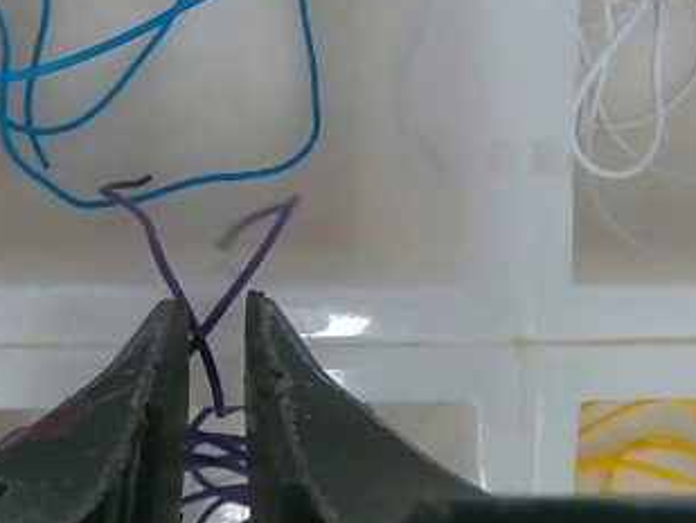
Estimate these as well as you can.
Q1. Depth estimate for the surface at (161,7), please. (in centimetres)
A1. approx. 22.0 cm

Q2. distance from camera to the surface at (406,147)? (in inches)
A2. approx. 7.8 in

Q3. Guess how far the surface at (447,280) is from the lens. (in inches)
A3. approx. 6.8 in

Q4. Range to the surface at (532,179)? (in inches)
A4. approx. 6.7 in

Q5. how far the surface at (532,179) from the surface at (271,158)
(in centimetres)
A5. approx. 8.2 cm

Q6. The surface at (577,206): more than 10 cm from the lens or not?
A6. yes

